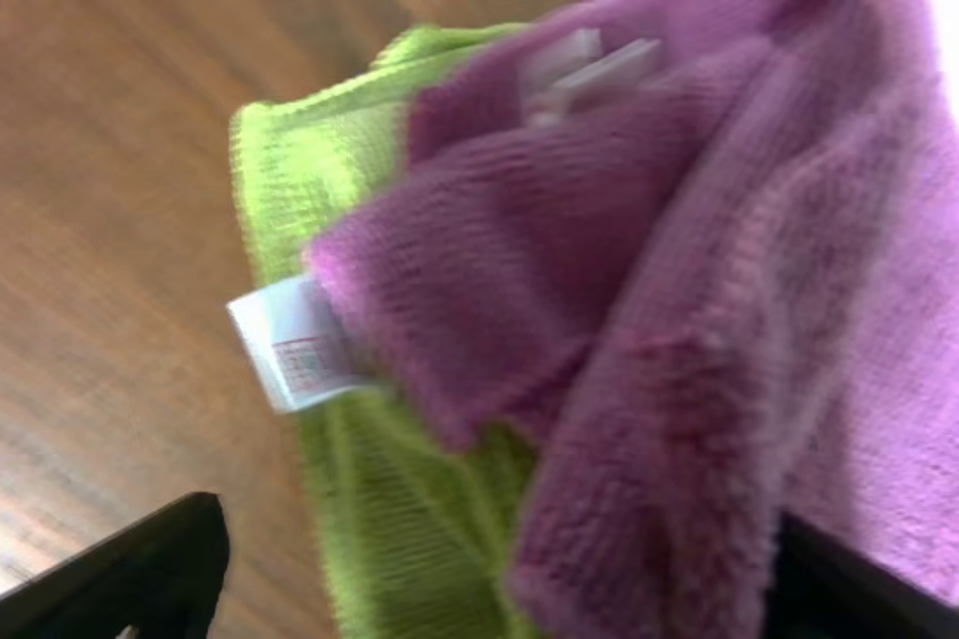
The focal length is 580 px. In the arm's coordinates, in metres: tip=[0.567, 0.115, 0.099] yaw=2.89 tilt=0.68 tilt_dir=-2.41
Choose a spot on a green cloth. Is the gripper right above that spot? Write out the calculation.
Green cloth: pixel (416, 504)
Where the gripper would land: (398, 484)
Offset right in the image ≈ 0.004 m
Offset up in the image ≈ -0.005 m
Image right, in the arm's axes = (cos(yaw), sin(yaw)) = (cos(2.89), sin(2.89)) = (-0.969, 0.249)
Image up, in the arm's axes = (-sin(yaw), cos(yaw)) = (-0.249, -0.969)
Move = offset right * image right + offset up * image up = 0.004 * (-0.969, 0.249) + (-0.005) * (-0.249, -0.969) = (-0.003, 0.006) m
Target = tip + move = (0.567, 0.115) + (-0.003, 0.006) = (0.564, 0.121) m
Length of the move = sqrt((-0.003)^2 + 0.006^2) = 0.007 m
Lined up (within 0.02 m)? 0.007 < 0.02, so yes
